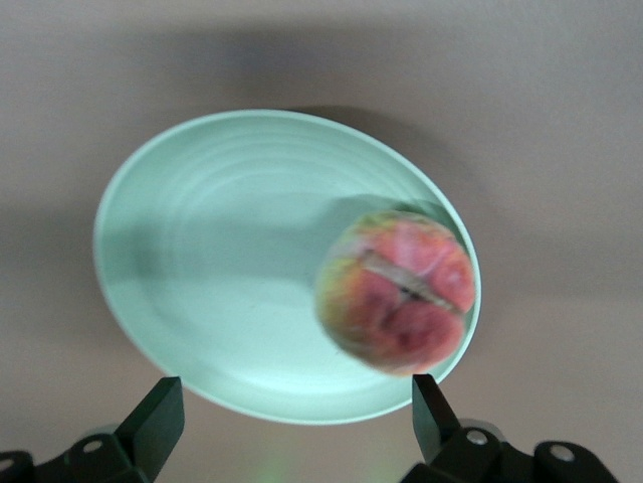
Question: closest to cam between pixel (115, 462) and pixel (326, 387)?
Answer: Looks like pixel (115, 462).

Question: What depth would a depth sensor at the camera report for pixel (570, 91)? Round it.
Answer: 18 centimeters, roughly.

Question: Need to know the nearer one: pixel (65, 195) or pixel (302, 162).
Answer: Closer: pixel (302, 162)

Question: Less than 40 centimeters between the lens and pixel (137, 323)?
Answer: Yes.

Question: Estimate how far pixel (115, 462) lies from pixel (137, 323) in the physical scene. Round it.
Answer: I'd say 18 centimeters.

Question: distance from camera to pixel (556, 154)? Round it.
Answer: It's about 19 centimeters away.

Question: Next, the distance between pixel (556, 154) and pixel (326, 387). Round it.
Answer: Best guess: 21 centimeters.

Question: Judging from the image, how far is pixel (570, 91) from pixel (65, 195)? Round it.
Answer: Straight line: 29 centimeters.

